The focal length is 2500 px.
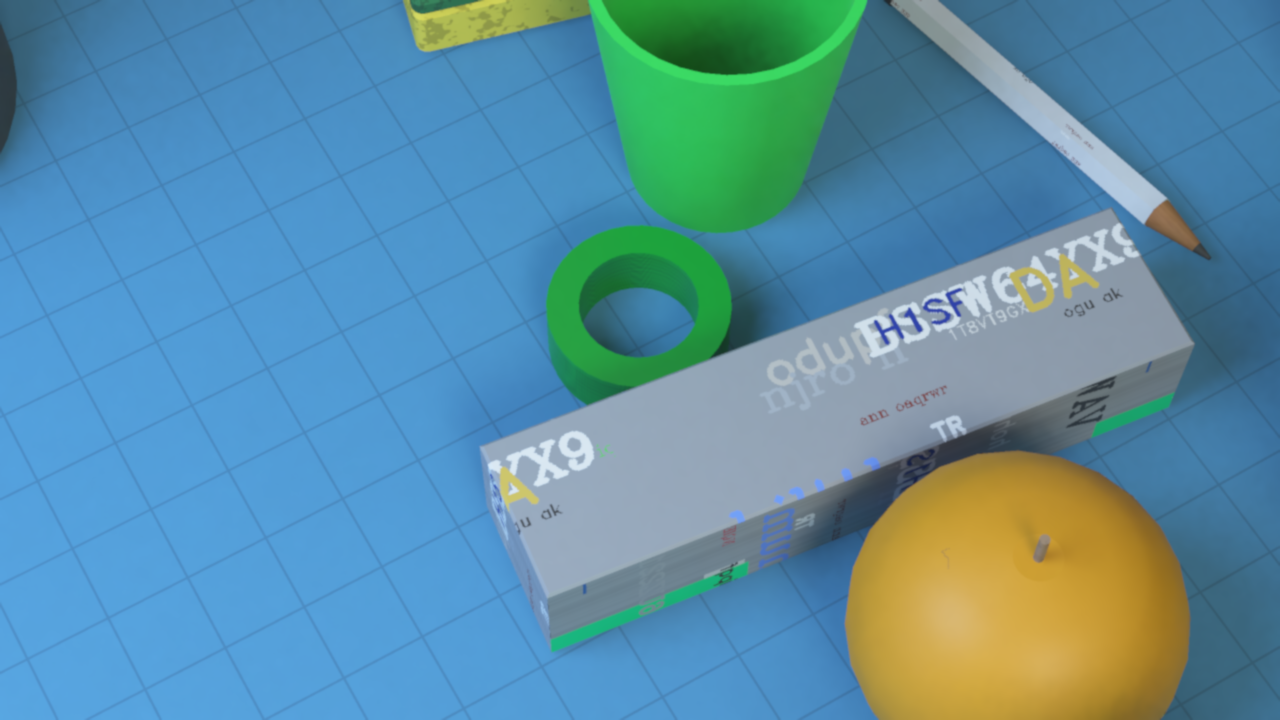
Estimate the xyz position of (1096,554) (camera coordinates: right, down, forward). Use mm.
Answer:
(104, 44, 571)

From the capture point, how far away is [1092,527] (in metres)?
0.57

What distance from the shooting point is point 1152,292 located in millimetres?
646

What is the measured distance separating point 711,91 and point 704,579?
4.88 inches

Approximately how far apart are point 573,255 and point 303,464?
0.09m

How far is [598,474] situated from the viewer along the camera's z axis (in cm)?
62.1

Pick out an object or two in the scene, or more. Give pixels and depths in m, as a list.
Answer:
- box (828, 425): 0.628 m

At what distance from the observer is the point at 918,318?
0.64 metres

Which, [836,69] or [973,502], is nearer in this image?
[973,502]

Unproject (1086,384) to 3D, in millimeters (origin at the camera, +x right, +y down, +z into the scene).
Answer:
(113, 6, 634)

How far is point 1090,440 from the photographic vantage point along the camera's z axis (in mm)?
667

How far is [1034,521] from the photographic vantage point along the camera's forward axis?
57.4 centimetres

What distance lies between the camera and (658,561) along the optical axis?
0.61 meters

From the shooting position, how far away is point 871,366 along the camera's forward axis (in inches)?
25.03

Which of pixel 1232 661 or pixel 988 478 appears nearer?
pixel 988 478

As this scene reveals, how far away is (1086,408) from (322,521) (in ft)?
0.66

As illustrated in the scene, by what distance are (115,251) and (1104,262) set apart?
0.886ft

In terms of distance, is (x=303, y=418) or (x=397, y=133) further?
(x=397, y=133)
